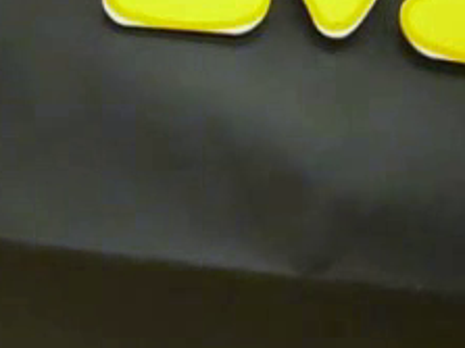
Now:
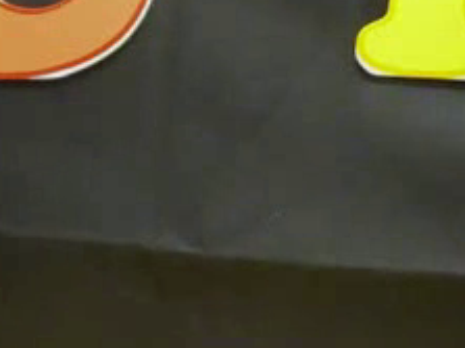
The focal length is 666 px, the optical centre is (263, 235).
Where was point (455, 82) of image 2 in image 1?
[217, 35]
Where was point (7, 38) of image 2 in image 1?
out of view
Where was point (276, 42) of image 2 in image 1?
out of view
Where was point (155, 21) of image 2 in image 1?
out of view
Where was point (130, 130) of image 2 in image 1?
out of view
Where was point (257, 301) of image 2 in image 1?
out of view
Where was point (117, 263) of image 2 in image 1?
out of view
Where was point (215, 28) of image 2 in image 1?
out of view
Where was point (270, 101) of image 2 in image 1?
out of view
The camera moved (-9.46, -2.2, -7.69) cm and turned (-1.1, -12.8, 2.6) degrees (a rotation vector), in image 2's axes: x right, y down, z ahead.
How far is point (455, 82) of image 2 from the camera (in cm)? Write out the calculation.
Same point in image 1: (217, 35)
Lens distortion: too large to triangulate
Depth by eye: about 48.2 cm
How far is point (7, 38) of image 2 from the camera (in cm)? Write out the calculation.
Same point in image 1: out of view, so can't triangulate
Depth by eye: about 51.2 cm
